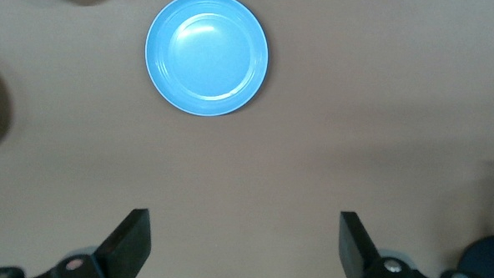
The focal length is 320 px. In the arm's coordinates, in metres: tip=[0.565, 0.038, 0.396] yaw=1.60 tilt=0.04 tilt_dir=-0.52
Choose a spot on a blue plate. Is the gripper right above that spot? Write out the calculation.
Blue plate: pixel (206, 54)
Where the gripper would land: (265, 101)
Gap right in the picture ~ -0.097 m
Gap up in the picture ~ 0.082 m
Picture right, in the arm's axes = (cos(yaw), sin(yaw)) = (cos(1.60), sin(1.60)) = (-0.029, 1.000)
Picture up, in the arm's axes = (-sin(yaw), cos(yaw)) = (-1.000, -0.029)
Move = gap right * picture right + gap up * picture up = -0.097 * (-0.029, 1.000) + 0.082 * (-1.000, -0.029) = (-0.079, -0.099) m
Goal = tip + move = (0.565, 0.038) + (-0.079, -0.099) = (0.486, -0.061) m
Distance to move = sqrt((-0.079)**2 + (-0.099)**2) = 0.127 m
Lined up (within 0.02 m)? 0.127 >= 0.02, so no
